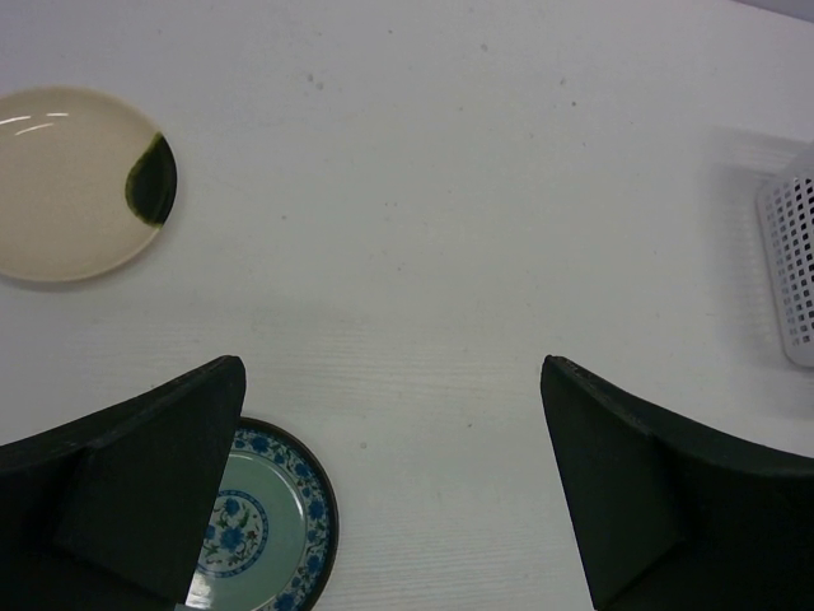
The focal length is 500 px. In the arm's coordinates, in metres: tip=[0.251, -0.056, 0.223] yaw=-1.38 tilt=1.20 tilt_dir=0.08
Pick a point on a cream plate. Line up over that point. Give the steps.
Cream plate: pixel (76, 185)
Spot straight below the gripper: (321, 425)
Gap right in the picture ≈ -0.183 m
Gap up in the picture ≈ 0.165 m
Picture right, in the arm's axes = (cos(yaw), sin(yaw)) = (cos(-1.38), sin(-1.38)) = (0.190, -0.982)
Picture up, in the arm's axes = (-sin(yaw), cos(yaw)) = (0.982, 0.190)
Move = gap right * picture right + gap up * picture up = -0.183 * (0.190, -0.982) + 0.165 * (0.982, 0.190) = (0.127, 0.211) m
New position = tip + move = (0.251, -0.056) + (0.127, 0.211) = (0.378, 0.155) m
Length of the move = sqrt(0.127^2 + 0.211^2) = 0.246 m
Already lined up (within 0.02 m)? 0.246 >= 0.02, so no
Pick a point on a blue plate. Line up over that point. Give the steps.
Blue plate: pixel (261, 527)
Spot straight below the gripper: (321, 425)
Gap right in the picture ≈ -0.036 m
Gap up in the picture ≈ -0.067 m
Picture right, in the arm's axes = (cos(yaw), sin(yaw)) = (cos(-1.38), sin(-1.38)) = (0.190, -0.982)
Picture up, in the arm's axes = (-sin(yaw), cos(yaw)) = (0.982, 0.190)
Move = gap right * picture right + gap up * picture up = -0.036 * (0.190, -0.982) + (-0.067) * (0.982, 0.190) = (-0.073, 0.023) m
New position = tip + move = (0.251, -0.056) + (-0.073, 0.023) = (0.178, -0.033) m
Length of the move = sqrt((-0.073)^2 + 0.023^2) = 0.077 m
Already lined up (within 0.02 m)? 0.077 >= 0.02, so no
